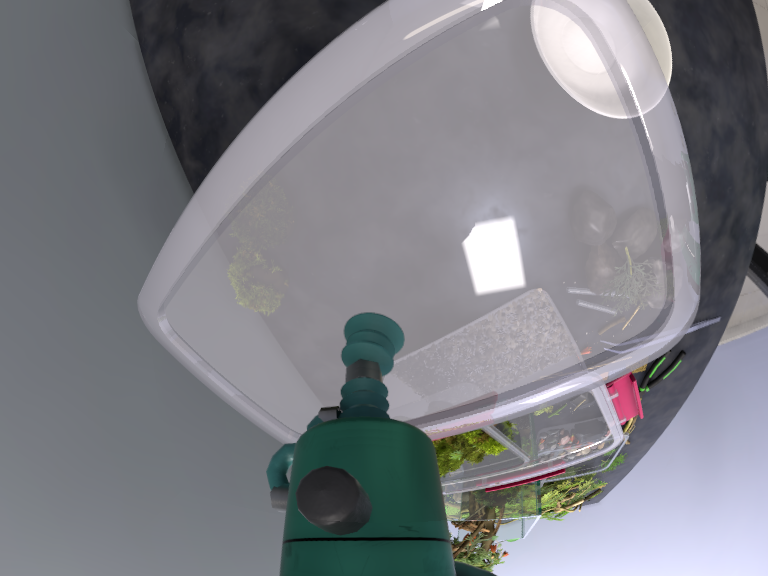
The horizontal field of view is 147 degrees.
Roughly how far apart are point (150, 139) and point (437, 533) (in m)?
0.428

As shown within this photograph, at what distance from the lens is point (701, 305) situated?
0.256 meters

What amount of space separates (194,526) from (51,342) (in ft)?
0.845

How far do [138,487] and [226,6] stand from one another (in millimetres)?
498

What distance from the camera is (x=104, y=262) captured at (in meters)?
0.204

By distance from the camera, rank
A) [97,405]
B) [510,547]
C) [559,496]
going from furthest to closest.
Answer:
1. [510,547]
2. [559,496]
3. [97,405]

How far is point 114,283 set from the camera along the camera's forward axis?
0.704 ft

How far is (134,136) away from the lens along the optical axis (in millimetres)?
231

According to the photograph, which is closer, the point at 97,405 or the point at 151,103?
the point at 97,405

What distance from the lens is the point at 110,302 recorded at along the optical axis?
0.208 meters

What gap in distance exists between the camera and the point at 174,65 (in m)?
0.216

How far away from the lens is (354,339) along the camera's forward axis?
0.110 m

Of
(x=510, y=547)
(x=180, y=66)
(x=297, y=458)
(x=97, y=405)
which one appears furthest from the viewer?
(x=510, y=547)

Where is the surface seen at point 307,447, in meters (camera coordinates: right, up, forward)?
(-0.018, -0.038, 0.063)

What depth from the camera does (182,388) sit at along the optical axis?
27.6 cm

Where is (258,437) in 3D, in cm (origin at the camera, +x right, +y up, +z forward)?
(-18.3, -21.8, 37.3)

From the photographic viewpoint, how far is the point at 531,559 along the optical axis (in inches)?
27.70

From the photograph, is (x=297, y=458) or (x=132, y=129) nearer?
(x=297, y=458)

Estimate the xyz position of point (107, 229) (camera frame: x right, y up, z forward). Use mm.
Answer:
(-281, 59, 208)

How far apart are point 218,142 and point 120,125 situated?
133 millimetres

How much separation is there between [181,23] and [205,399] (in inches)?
17.72

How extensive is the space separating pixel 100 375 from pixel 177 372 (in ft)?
0.322
